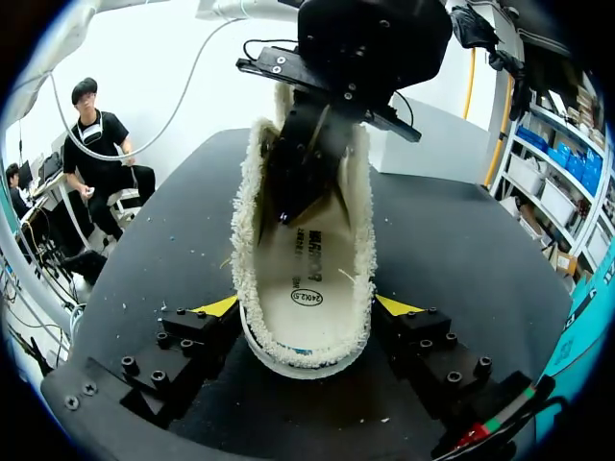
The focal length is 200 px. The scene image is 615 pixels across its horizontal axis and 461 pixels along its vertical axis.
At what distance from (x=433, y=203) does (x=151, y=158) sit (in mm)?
1940

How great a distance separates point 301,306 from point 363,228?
5.5 cm

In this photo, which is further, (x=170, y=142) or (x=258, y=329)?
(x=170, y=142)

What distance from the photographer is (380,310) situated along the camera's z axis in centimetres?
9.6

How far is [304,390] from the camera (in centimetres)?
8.7

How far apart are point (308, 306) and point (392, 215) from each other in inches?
6.65

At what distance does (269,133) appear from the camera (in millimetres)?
120

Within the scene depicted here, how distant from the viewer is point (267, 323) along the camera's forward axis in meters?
0.091

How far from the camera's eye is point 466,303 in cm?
13.0

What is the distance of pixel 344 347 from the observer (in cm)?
8.3

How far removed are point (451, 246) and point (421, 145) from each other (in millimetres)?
202

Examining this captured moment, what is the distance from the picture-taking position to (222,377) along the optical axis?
0.284ft

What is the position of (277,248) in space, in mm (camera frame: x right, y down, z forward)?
(-20, 13, 129)

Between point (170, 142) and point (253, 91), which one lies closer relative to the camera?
point (253, 91)

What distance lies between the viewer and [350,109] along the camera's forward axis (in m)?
0.111

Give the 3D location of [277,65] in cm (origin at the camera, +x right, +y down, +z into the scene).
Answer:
(-1.9, -10.0, 9.4)

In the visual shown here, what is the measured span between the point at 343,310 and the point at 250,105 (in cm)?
147.5

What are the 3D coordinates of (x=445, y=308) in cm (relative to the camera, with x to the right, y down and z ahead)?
(11.1, 6.6, 12.8)

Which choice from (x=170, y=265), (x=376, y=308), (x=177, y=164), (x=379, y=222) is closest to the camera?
(x=376, y=308)

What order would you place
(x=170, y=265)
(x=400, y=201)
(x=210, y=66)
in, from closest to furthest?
(x=170, y=265) → (x=400, y=201) → (x=210, y=66)

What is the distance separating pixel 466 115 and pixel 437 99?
0.358m

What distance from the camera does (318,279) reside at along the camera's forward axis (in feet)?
0.374

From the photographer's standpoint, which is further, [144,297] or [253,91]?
[253,91]
